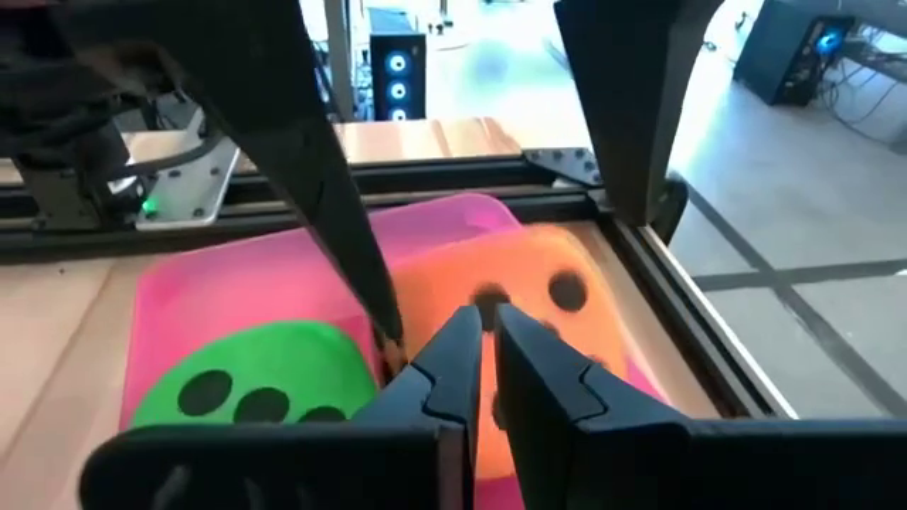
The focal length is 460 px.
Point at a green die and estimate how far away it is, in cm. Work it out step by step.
Position in the image: (262, 383)
Endpoints: (163, 375), (367, 369)
Apparent span = √((367 - 163)² + (375 - 369)²) = 204 px
Physical span ≈ 6.9 cm
Distance from the camera = focal length · physical span / apparent span = 460 · 6.9 / 204 = 15.6 cm
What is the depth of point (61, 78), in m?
0.241
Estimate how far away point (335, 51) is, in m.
1.294
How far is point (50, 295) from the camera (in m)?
0.288
